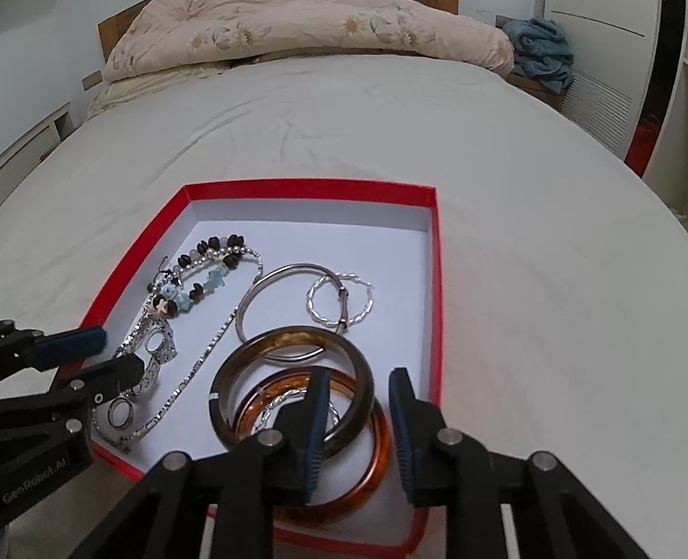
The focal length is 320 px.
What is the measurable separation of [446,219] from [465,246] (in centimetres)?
3.3

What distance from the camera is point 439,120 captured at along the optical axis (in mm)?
399

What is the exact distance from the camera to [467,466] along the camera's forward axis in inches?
2.46

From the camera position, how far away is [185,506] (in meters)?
0.052

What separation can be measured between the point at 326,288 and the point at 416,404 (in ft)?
0.354

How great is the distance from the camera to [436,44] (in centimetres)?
80.0

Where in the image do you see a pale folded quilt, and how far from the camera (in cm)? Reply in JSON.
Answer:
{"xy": [311, 29], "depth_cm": 79.9}

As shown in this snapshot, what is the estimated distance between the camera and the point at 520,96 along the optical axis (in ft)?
1.862

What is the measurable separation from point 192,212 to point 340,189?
13.0 cm

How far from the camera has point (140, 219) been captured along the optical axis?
0.903 ft

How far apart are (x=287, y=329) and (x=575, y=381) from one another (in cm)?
16.5

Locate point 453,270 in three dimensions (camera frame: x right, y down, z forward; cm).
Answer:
(7.1, -0.6, 20.0)

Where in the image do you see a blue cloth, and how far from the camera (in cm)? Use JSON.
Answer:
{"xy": [544, 50], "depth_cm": 87.6}

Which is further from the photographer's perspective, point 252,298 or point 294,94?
point 294,94

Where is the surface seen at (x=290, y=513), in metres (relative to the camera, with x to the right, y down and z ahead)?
(-0.023, 0.093, 0.101)

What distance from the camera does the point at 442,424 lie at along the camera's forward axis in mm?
84

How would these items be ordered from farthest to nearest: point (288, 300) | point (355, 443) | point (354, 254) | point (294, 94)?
point (294, 94), point (354, 254), point (288, 300), point (355, 443)

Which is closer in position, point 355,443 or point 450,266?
point 355,443

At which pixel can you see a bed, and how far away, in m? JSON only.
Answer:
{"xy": [518, 267], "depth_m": 0.202}

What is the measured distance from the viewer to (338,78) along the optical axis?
0.609 m
